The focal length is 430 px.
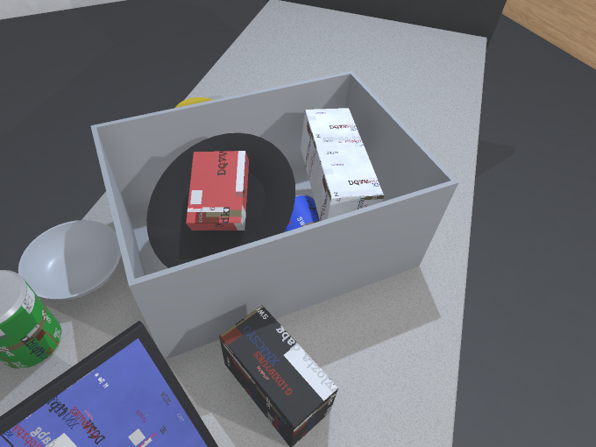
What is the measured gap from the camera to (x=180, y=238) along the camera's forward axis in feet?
1.831

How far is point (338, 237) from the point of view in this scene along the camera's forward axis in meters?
0.489

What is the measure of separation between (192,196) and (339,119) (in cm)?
23.9

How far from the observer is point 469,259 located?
148.1cm

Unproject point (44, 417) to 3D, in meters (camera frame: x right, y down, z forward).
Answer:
(-0.188, 0.144, 0.309)

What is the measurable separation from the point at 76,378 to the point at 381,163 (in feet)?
1.589

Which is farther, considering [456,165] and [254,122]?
[456,165]

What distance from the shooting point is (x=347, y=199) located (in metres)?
0.521

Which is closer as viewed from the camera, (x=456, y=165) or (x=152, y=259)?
(x=152, y=259)

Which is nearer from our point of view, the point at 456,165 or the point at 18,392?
the point at 18,392

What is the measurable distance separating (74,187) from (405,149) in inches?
56.15

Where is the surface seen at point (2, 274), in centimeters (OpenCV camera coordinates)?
(-32.7, 5.6, 46.5)

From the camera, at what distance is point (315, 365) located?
1.467 feet

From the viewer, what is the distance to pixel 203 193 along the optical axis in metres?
0.531

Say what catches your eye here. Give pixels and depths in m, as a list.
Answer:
- bowl (70, 259): 0.609 m
- box (218, 191): 0.531 m

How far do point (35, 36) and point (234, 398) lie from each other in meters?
2.570

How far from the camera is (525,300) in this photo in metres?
1.387

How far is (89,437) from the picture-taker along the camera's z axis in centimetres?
33.7
